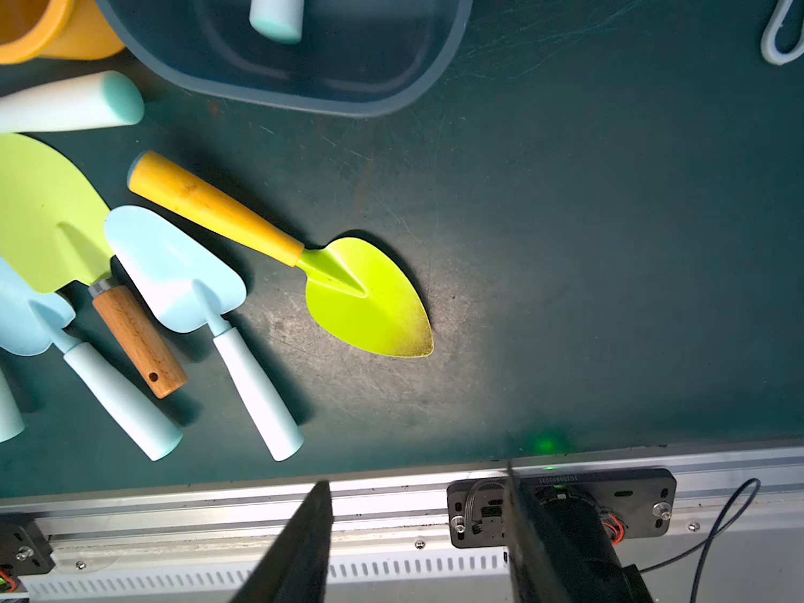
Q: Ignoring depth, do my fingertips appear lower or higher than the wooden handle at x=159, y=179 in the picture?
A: lower
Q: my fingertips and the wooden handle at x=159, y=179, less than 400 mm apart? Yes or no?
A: yes
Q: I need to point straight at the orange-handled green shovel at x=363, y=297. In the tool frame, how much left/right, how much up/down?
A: left: 41 mm, then down: 26 mm
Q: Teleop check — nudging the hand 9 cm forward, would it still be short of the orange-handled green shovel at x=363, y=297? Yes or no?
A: yes
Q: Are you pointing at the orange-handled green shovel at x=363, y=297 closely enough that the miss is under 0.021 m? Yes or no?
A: no
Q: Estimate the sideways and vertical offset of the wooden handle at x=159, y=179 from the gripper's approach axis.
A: left: 151 mm, then up: 55 mm
